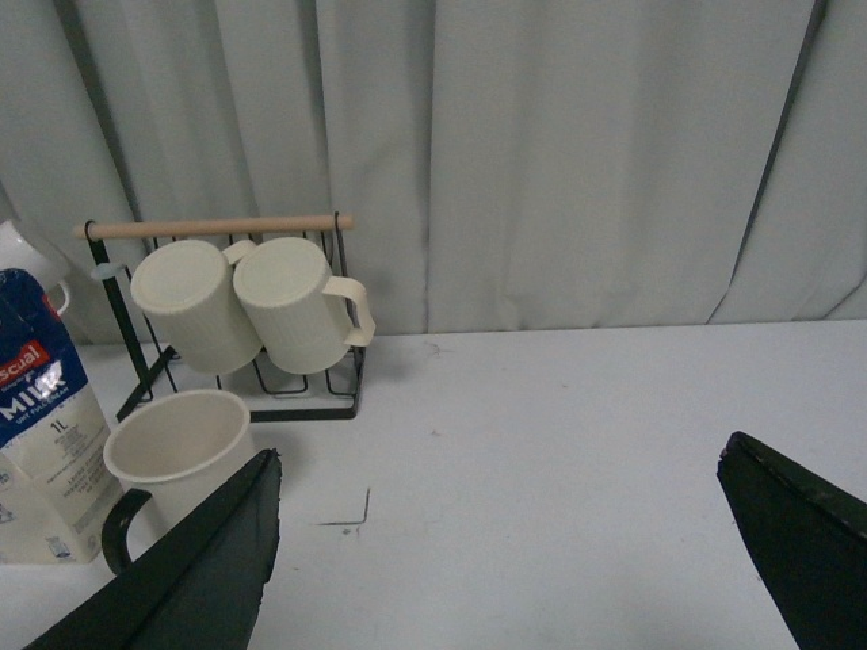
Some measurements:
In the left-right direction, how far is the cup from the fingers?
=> left by 210 millimeters
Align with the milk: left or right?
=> left
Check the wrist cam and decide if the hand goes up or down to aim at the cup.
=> down
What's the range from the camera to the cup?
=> about 416 millimeters
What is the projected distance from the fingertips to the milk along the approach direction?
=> about 184 millimeters
